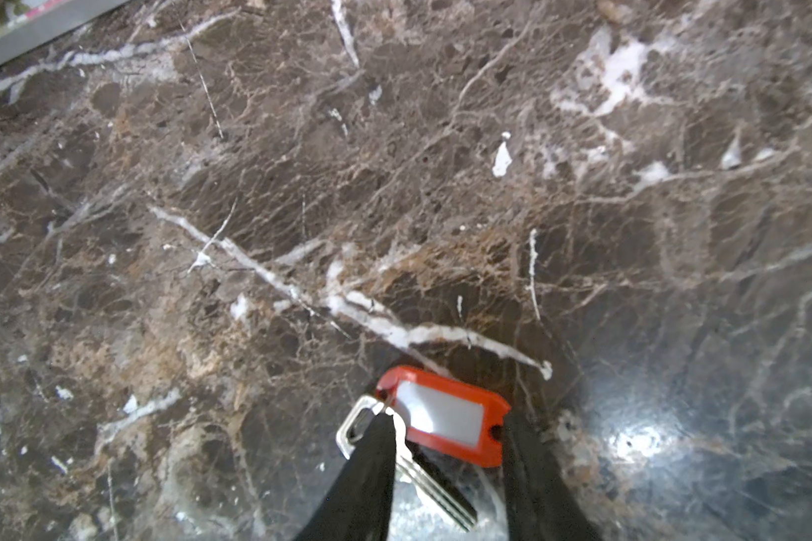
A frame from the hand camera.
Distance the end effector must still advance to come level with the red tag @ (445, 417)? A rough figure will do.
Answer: 1 centimeter
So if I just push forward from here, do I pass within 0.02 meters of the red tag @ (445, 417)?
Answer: yes
